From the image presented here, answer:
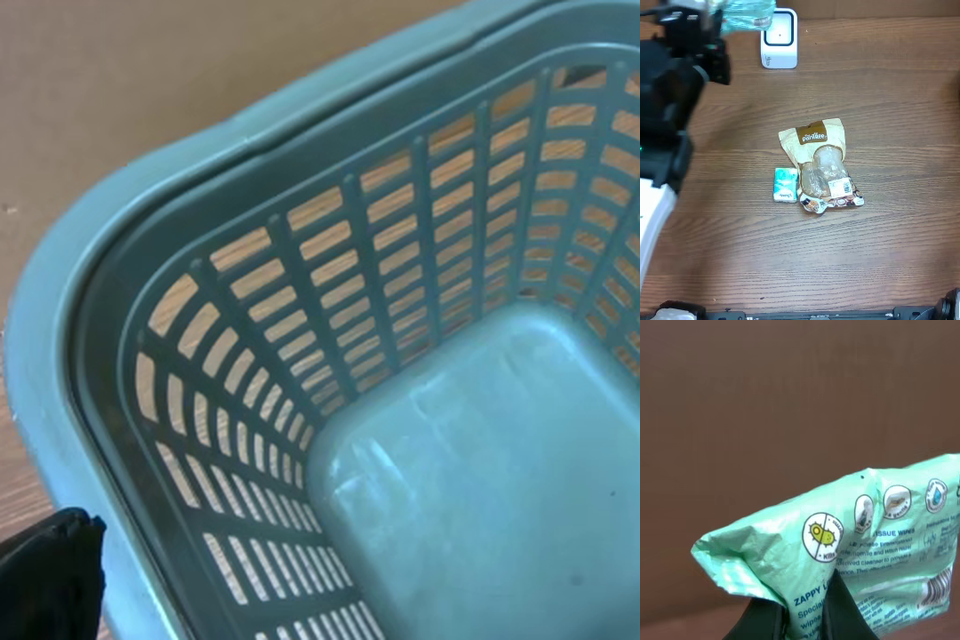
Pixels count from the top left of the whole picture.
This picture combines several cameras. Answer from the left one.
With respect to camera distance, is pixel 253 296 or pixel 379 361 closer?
pixel 253 296

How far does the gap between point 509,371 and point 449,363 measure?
0.04 meters

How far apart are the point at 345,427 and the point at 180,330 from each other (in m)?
0.21

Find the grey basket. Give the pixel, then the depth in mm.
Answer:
(71, 343), 205 mm

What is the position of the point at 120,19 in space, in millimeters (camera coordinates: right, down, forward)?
(-107, -165, 355)

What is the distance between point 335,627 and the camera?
0.31 meters

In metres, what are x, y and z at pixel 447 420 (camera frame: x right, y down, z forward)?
(0.093, 0.072, 0.429)

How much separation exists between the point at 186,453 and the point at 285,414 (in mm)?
139

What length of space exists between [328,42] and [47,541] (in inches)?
15.39

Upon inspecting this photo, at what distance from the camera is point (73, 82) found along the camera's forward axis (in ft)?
1.24

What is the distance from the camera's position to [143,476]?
0.694ft

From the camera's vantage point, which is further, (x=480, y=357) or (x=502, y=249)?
(x=480, y=357)

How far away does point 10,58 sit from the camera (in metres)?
0.35

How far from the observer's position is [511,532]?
39.1cm

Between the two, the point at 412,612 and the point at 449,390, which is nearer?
the point at 412,612

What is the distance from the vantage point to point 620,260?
0.35m

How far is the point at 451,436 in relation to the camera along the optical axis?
0.42m

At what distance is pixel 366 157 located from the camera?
0.786 ft
